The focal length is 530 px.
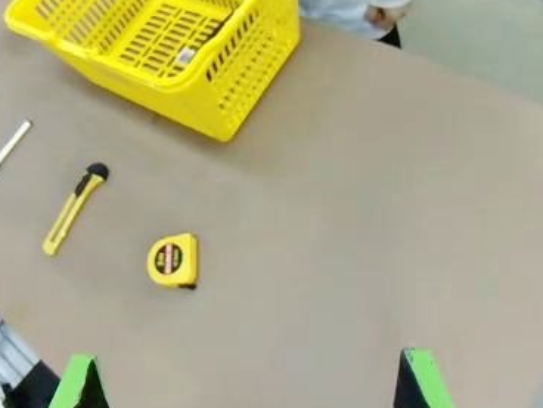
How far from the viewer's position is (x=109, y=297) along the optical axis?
0.65 m

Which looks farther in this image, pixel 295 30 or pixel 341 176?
pixel 295 30

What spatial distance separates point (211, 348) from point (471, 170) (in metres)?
0.36

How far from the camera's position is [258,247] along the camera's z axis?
62.5 centimetres

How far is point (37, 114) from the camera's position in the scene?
0.81 metres

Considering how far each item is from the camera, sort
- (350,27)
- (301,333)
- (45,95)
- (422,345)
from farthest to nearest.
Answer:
(350,27), (45,95), (301,333), (422,345)

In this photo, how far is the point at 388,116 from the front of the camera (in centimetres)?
64.9

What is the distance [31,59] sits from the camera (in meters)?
0.87

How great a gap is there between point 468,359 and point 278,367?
20.4cm

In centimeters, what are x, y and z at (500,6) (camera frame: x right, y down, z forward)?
(84.3, -71.6, 175.3)

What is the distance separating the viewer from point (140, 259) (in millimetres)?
658

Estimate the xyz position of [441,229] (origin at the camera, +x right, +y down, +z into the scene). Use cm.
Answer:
(19.0, 2.9, 58.0)

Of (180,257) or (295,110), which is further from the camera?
(295,110)

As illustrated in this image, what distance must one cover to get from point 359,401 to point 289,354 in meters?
0.09

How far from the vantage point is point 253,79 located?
64.5cm

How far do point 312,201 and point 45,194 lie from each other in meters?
0.39

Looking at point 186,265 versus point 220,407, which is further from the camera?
point 186,265

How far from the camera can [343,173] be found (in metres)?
0.64

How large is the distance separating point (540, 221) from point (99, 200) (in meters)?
0.56

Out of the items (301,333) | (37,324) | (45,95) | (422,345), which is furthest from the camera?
(45,95)

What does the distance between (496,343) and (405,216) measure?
0.18 m

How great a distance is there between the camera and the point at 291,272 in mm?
603

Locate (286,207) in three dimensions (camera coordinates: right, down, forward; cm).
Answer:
(1.8, 0.4, 63.6)
